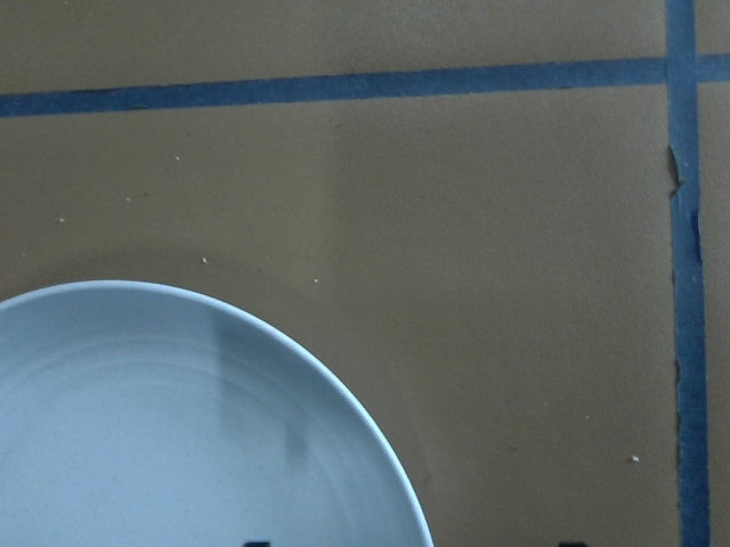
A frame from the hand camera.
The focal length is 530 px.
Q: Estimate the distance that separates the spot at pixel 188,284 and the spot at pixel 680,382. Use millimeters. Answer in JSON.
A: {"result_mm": 185}
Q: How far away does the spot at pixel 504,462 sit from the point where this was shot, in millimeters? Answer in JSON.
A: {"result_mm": 191}
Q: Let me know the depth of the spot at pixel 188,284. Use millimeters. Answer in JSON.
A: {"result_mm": 208}
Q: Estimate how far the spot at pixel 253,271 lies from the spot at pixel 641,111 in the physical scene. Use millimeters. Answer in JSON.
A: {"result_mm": 155}
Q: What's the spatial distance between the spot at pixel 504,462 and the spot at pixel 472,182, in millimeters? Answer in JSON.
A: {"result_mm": 103}
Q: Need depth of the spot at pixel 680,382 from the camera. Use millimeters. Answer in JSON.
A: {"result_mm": 185}
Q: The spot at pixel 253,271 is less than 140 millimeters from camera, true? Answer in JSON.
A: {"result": false}
